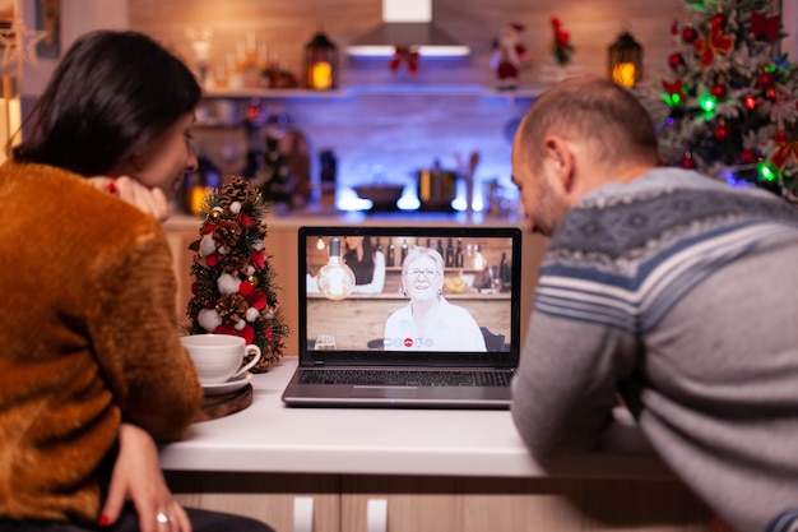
> What's the camera's distance to the point at (88, 304)? Give it in meters. Roughly is fine. Number only.
1.9
> need distance the white coffee cup @ (219, 356) to the laptop @ (391, 310)
Give it in meters. Roughly is fine. Number only.
0.4
> Depth to the point at (224, 389), please. Give it in meters. Roughly is fine. Number only.
2.3
